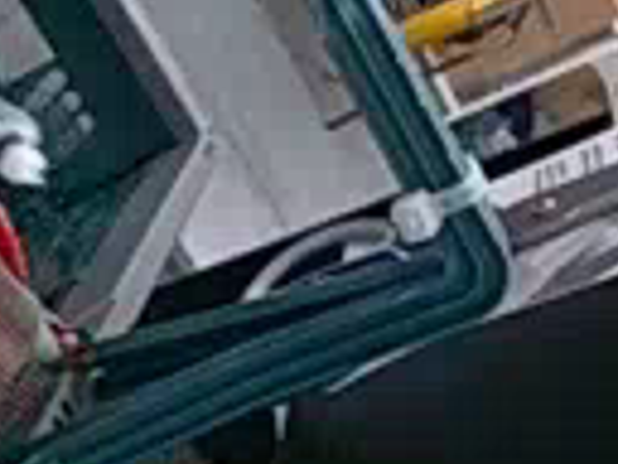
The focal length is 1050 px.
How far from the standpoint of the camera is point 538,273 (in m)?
0.27

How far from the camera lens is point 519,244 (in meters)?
0.28

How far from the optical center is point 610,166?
0.933 ft

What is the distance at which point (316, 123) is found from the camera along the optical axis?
3179 mm

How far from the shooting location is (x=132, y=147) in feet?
1.19

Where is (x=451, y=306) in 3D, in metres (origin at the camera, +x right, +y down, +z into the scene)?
(0.026, 0.013, 0.196)

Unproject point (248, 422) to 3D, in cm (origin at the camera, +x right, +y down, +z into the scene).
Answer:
(-3.4, 10.7, 61.3)

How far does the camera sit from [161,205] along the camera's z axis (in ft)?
1.04

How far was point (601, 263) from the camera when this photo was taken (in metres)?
0.26

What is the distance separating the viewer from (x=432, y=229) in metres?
0.19

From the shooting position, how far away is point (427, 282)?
0.20 m
